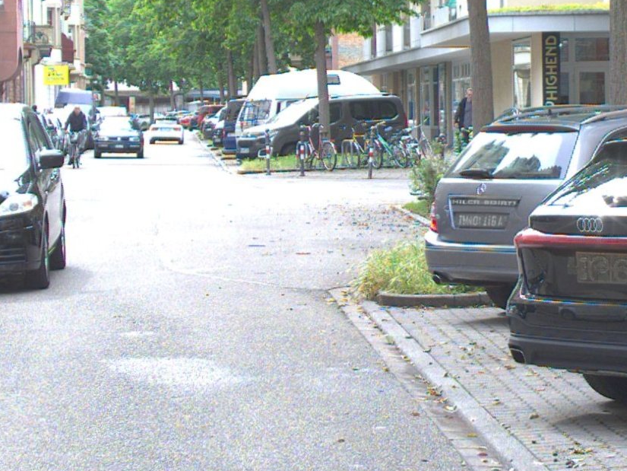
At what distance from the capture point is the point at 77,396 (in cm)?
1398

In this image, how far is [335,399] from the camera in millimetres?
13736

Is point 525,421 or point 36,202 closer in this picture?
point 525,421

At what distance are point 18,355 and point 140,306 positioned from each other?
371 cm

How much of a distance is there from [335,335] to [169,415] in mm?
4136

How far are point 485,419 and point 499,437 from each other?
2.63ft

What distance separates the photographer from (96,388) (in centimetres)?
1435

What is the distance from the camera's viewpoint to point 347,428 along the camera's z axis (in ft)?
41.0

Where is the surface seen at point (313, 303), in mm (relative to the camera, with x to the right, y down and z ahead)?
(-1, 522, 19940)

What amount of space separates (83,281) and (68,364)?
729 cm

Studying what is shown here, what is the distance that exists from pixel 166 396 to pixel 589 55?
45489 millimetres

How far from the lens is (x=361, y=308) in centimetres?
1960

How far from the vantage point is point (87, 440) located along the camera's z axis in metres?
12.2

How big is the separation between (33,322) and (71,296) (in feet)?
7.27

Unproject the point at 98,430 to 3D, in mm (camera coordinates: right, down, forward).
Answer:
(-1028, 921, 12470)

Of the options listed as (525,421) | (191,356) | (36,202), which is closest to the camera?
(525,421)

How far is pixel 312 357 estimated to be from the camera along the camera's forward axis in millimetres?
16063

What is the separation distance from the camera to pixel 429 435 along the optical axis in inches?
483

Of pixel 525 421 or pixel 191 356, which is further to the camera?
pixel 191 356

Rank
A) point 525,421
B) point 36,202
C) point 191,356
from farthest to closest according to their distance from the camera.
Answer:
point 36,202
point 191,356
point 525,421

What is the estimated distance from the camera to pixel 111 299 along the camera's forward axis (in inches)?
821

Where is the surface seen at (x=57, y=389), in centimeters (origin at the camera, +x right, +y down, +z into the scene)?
(-141, 84, 1434)
